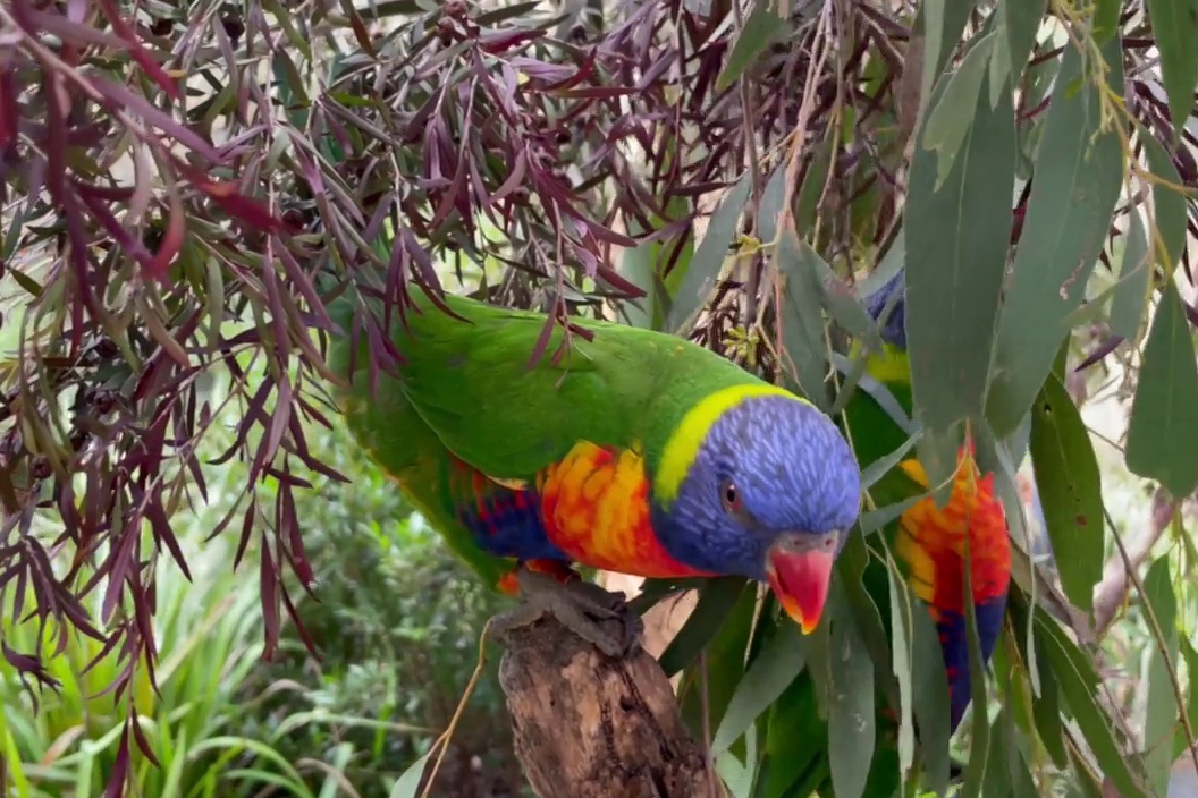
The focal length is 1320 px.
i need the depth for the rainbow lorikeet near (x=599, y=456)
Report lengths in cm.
About 37.7 cm.
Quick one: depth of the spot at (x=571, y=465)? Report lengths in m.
About 0.377 m.
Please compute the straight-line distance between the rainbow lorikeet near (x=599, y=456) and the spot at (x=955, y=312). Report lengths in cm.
About 11.6 cm.
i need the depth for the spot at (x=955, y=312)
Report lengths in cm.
About 29.4 cm.
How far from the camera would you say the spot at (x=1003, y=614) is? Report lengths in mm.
About 382 mm.
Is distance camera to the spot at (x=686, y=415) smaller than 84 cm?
Yep.
